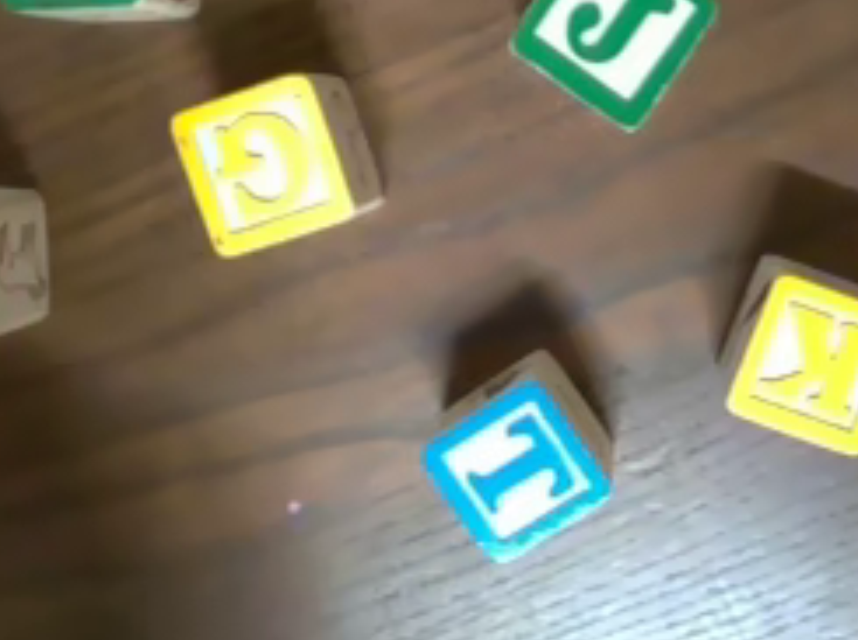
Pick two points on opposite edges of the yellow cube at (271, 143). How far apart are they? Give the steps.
True span ≈ 3.1 cm
Endpoints: (252, 87), (304, 236)
Apparent span = sqrt((304 - 252)^2 + (236 - 87)^2) = 158 px
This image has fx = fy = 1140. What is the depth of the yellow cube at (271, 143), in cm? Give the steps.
Distance = focal length * true span / apparent span = 1140 * 3.1 / 158 = 22.4 cm
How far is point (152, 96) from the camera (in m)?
0.253
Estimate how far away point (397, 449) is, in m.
0.266
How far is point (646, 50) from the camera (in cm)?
21.7
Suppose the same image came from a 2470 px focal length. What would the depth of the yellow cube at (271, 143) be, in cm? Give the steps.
Distance = focal length * true span / apparent span = 2470 * 3.1 / 158 = 48.5 cm
